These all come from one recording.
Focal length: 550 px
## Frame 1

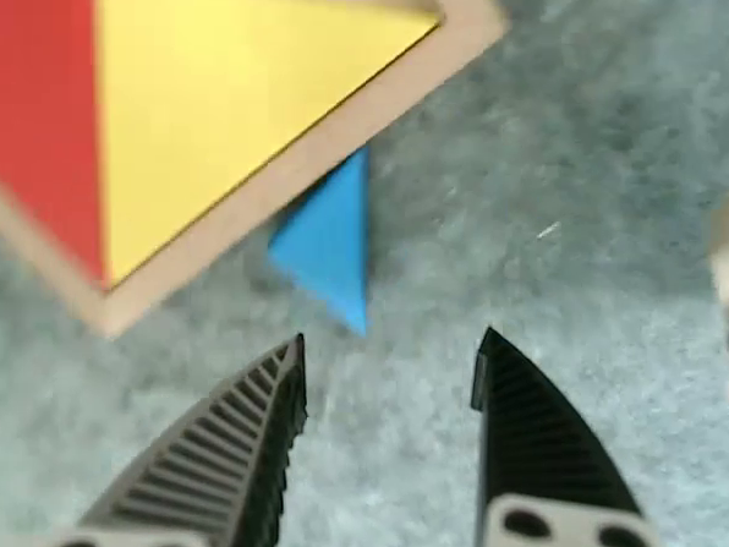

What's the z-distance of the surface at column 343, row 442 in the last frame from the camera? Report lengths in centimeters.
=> 17 cm
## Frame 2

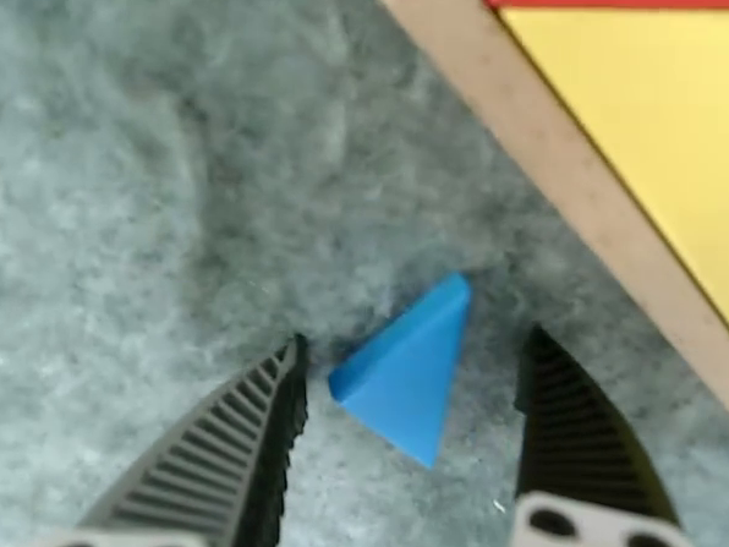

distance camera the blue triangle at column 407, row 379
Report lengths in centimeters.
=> 12 cm
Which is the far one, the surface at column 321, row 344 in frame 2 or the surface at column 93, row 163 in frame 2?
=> the surface at column 321, row 344 in frame 2
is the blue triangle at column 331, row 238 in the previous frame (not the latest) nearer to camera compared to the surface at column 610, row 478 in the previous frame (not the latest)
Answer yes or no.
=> no
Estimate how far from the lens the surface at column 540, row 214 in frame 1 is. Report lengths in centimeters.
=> 15 cm
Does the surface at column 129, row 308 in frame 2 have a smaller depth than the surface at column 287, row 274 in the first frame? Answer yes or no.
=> yes
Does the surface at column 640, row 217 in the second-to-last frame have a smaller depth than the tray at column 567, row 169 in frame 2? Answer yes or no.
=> no
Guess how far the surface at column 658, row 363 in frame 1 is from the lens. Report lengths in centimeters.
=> 17 cm
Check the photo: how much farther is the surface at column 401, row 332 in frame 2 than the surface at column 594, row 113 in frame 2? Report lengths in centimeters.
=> 2 cm
